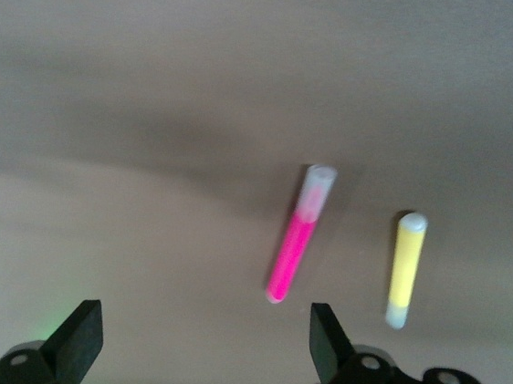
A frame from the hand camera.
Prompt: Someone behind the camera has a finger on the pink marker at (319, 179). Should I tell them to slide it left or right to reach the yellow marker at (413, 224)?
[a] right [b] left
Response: a

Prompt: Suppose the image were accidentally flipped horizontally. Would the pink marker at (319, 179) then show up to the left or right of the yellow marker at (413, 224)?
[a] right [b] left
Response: a

